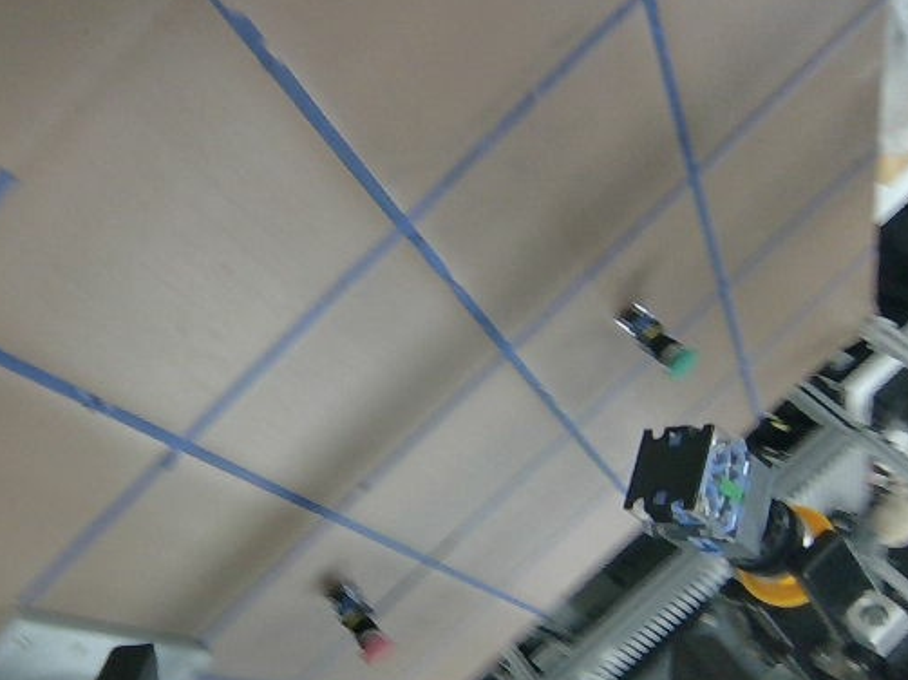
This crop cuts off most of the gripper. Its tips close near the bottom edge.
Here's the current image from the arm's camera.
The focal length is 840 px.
From the hand's current position, the button near (771, 565) is to the right.
The along-axis distance from the fingertips to the button near (771, 565) works out to 0.304m.
